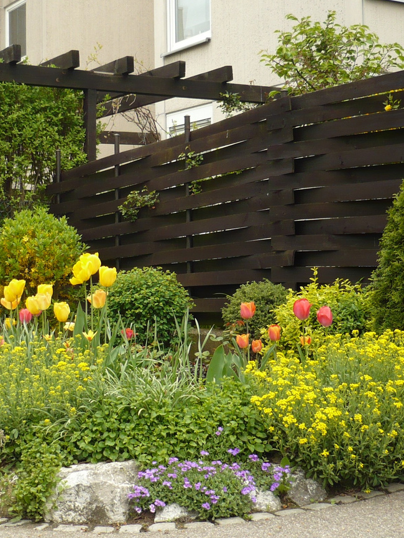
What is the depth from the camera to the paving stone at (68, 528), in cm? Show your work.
Opposite edges: (53, 528), (87, 529)
Real size across the view ~ 15.6 cm
Apparent size = sqrt((87 - 53)**2 + (529 - 528)**2) = 34 px
Focal length ~ 800 px
Distance = focal length * real size / apparent size = 800 * 15.6 / 34 = 367.1 cm
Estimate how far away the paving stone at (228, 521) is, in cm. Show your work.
Opposite edges: (214, 523), (244, 519)
Real size across the view ~ 13.4 cm
Apparent size = sqrt((244 - 214)**2 + (523 - 519)**2) = 30 px
Distance = focal length * real size / apparent size = 800 * 13.4 / 30 = 357.3 cm
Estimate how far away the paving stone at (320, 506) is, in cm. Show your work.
Opposite edges: (303, 508), (334, 504)
Real size across the view ~ 14.7 cm
Apparent size = sqrt((334 - 303)**2 + (508 - 504)**2) = 31 px
Distance = focal length * real size / apparent size = 800 * 14.7 / 31 = 379.4 cm
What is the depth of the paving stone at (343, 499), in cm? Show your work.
Opposite edges: (329, 501), (357, 498)
Real size across the view ~ 13.5 cm
Apparent size = sqrt((357 - 329)**2 + (501 - 498)**2) = 28 px
Distance = focal length * real size / apparent size = 800 * 13.5 / 28 = 385.7 cm
